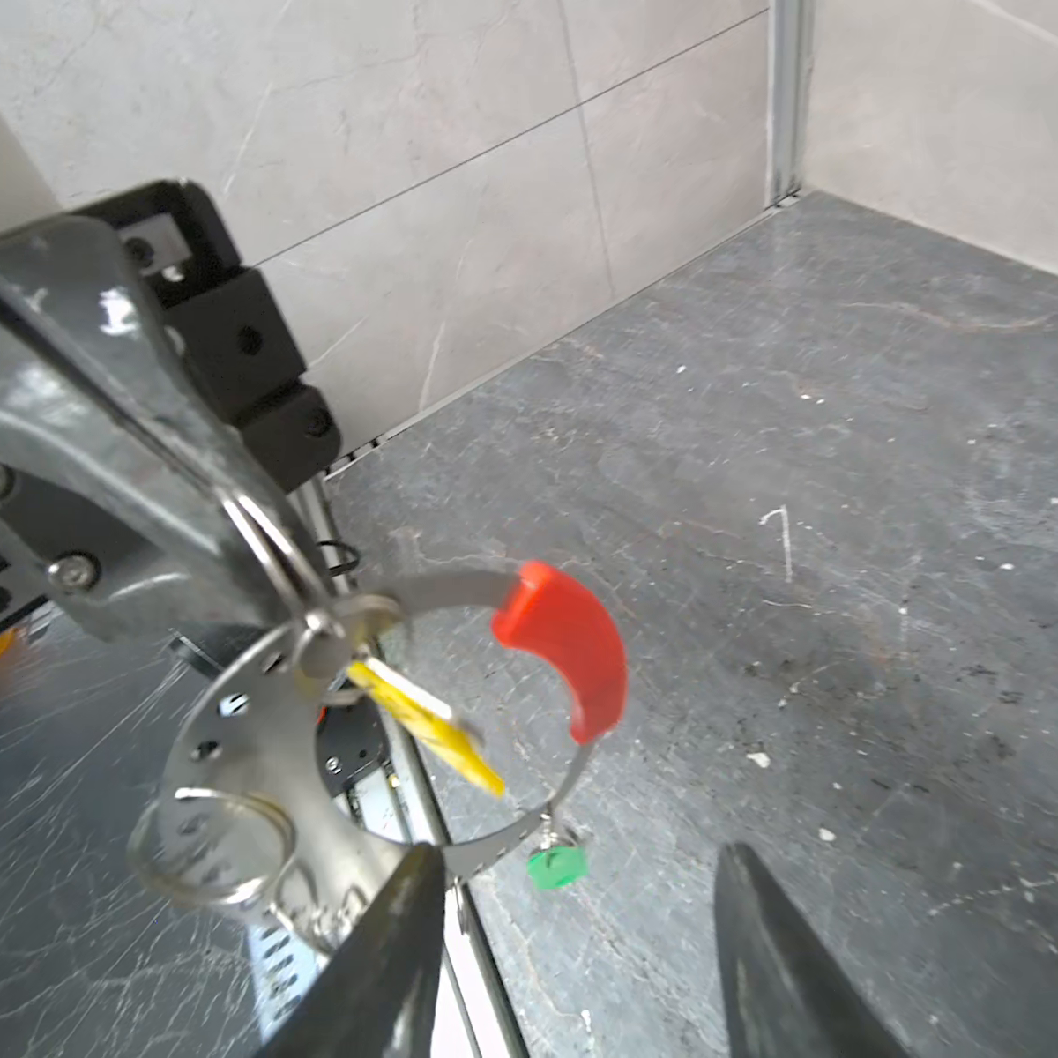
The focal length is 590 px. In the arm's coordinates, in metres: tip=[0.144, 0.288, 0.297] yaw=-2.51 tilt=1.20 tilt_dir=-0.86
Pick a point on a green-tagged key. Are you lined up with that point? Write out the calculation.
Green-tagged key: at (556, 865)
Where the gripper would land if lowered vertically: (691, 1017)
Offset right in the image ≈ -0.072 m
Offset up in the image ≈ 0.070 m
Image right, in the arm's axes = (cos(yaw), sin(yaw)) = (cos(-2.51), sin(-2.51)) = (-0.807, -0.590)
Image up, in the arm's axes = (-sin(yaw), cos(yaw)) = (0.590, -0.807)
Move = offset right × image right + offset up × image up = -0.072 × (-0.807, -0.590) + 0.070 × (0.590, -0.807) = (0.099, -0.014) m
Target = tip + move = (0.144, 0.288) + (0.099, -0.014) = (0.243, 0.274) m
Length of the move = √(0.099² + (-0.014)²) = 0.100 m
Lined up (within 0.02 m)? 0.100 ≥ 0.02, so no
